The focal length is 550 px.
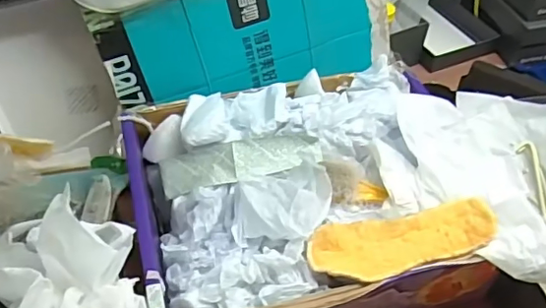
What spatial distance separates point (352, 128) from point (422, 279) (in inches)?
7.47

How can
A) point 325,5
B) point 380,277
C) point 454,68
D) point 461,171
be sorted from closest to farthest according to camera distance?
1. point 380,277
2. point 461,171
3. point 325,5
4. point 454,68

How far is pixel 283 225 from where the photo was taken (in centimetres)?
56.1

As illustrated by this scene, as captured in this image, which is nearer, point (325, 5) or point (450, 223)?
point (450, 223)

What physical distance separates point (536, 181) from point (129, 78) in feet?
1.862

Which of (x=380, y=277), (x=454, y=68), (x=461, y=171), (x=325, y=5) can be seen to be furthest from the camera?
(x=454, y=68)

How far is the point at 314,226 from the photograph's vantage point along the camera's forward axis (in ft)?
1.845

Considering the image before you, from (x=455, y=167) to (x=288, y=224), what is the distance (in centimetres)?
20.6

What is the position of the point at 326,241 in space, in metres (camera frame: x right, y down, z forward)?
(0.054, 0.089, 0.563)

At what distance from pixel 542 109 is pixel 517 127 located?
4.5 centimetres

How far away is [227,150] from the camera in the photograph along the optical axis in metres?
0.642

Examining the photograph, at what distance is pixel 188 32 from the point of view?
26.21 inches

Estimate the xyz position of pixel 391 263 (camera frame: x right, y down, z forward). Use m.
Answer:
(0.119, 0.110, 0.556)

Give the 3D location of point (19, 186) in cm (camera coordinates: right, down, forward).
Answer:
(-29.9, 3.8, 65.8)

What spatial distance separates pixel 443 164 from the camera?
619 mm

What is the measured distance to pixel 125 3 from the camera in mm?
613

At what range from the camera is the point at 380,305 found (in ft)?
1.954

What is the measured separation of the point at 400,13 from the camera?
3.288 feet

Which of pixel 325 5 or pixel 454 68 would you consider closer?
pixel 325 5

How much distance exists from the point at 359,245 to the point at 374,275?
4.4 cm

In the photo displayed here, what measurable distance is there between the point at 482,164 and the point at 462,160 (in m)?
0.022

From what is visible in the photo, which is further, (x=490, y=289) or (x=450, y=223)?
(x=490, y=289)

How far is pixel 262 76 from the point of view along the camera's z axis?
730mm
